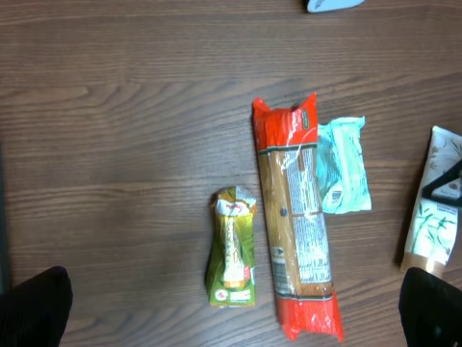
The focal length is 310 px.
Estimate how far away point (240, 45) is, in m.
0.417
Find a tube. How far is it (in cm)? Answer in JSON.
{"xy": [433, 227], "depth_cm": 40.2}
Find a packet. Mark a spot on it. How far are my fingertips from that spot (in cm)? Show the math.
Where the fingertips would meet: at (227, 285), depth ≈ 9.5 cm
Packet: at (285, 126), depth ≈ 37.2 cm
Forward = object depth − fingertip depth = 37.2 − 9.5 = 27.7 cm
Right of the fingertips ≈ 6.6 cm
Down from the fingertips ≈ -9.0 cm
Straight-line distance = √(forward² + right² + down²) = √(27.7² + 6.6² + (-9.0)²) = 29.9 cm
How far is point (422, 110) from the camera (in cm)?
45.2
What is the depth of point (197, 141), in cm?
40.5
